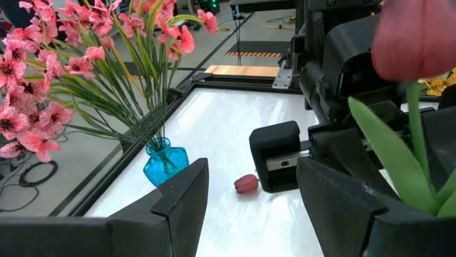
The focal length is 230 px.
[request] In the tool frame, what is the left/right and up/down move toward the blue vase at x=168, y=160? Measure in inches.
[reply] You'd move 5.1 inches to the left and 5.8 inches down.
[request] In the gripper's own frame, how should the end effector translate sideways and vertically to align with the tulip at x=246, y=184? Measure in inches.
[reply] To center the tulip at x=246, y=184 on the tool axis, the gripper moves 0.8 inches to the right and 7.8 inches down.
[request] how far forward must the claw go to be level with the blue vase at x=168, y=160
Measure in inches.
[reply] Looks like 11.7 inches.
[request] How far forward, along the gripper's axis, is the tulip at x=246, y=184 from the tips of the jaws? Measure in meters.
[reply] Looks like 0.293 meters.
